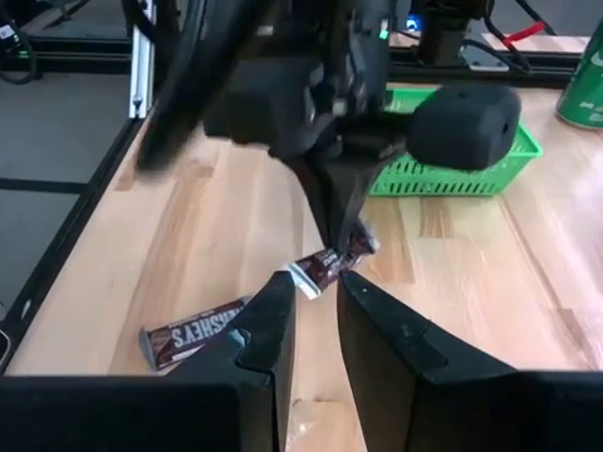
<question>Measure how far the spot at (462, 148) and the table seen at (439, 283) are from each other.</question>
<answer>The spot at (462, 148) and the table seen at (439, 283) sit about 15.0 centimeters from each other.</answer>
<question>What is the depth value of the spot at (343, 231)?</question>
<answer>In camera coordinates, the spot at (343, 231) has a depth of 27.3 centimeters.</answer>
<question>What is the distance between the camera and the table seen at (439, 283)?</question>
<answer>From the look of it, the table seen at (439, 283) is 31.6 centimeters from the camera.</answer>
